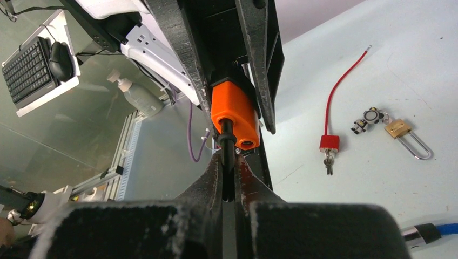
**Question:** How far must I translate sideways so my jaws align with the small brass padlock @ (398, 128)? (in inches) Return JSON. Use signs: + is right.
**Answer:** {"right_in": 11.3}

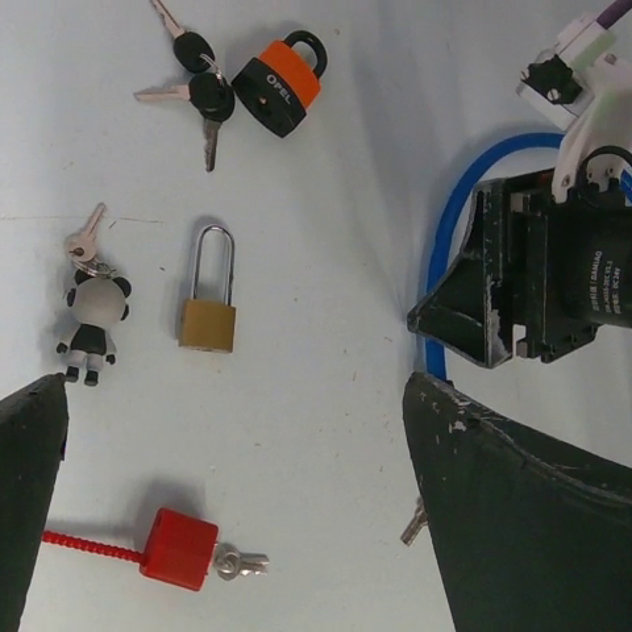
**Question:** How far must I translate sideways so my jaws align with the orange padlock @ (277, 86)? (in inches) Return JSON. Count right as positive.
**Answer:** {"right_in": 0.9}

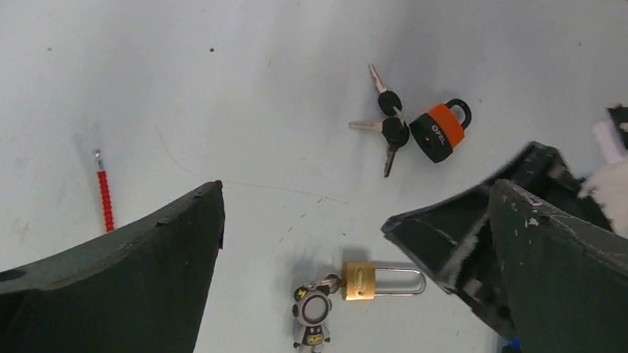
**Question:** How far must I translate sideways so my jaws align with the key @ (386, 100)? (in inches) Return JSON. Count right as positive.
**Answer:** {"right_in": 1.0}

